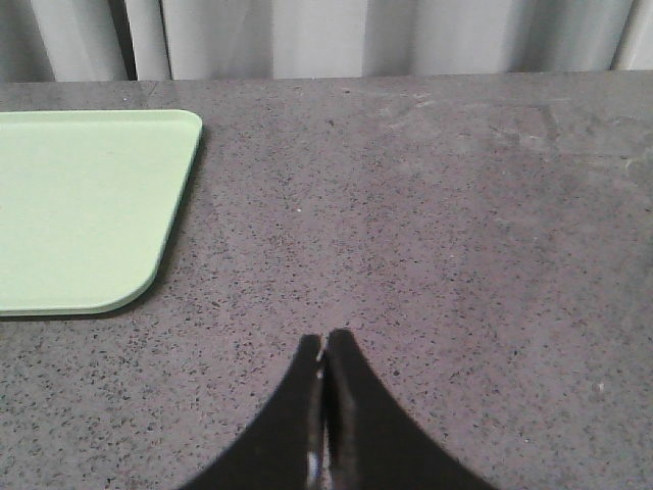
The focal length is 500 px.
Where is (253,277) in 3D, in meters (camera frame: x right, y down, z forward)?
(-0.049, 0.031, 0.351)

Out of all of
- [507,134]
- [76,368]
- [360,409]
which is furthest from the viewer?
[507,134]

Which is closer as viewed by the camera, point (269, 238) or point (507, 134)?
point (269, 238)

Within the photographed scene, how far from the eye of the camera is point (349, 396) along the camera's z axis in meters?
0.084

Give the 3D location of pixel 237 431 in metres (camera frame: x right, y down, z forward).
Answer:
(-0.045, 0.104, 0.265)

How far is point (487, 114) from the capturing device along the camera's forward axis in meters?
0.527

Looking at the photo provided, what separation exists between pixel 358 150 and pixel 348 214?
100mm

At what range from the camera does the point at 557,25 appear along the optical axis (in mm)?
595

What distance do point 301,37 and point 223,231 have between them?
0.315 meters

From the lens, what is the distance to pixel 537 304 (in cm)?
32.8

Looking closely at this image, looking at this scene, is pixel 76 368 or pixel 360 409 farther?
pixel 76 368

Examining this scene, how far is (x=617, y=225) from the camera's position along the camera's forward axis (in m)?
0.387

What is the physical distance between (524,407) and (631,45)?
511 mm

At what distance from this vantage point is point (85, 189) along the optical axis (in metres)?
0.428

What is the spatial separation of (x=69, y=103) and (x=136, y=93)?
71mm

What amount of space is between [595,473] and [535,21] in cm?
51.6

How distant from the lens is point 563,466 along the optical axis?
24.9cm

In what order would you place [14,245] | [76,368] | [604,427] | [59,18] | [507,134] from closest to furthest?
[604,427] → [76,368] → [14,245] → [507,134] → [59,18]

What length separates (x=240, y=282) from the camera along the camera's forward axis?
1.137ft

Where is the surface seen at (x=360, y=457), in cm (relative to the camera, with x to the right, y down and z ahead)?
(0.5, 3.0, 6.7)

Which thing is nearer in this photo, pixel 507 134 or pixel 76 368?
pixel 76 368

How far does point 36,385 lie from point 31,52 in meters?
0.493

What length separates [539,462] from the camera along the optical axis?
0.821ft
